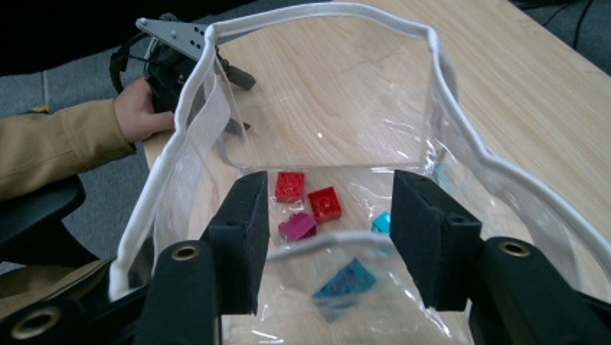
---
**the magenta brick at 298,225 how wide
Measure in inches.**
1.6 inches

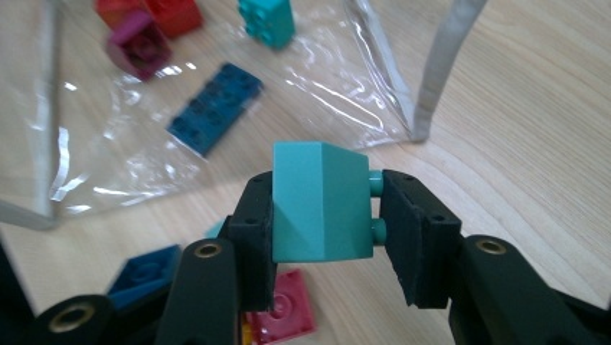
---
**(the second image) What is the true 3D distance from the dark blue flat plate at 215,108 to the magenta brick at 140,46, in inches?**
2.7 inches

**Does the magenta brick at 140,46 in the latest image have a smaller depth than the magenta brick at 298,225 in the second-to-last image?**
yes

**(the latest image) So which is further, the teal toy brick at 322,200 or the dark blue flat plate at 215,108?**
the dark blue flat plate

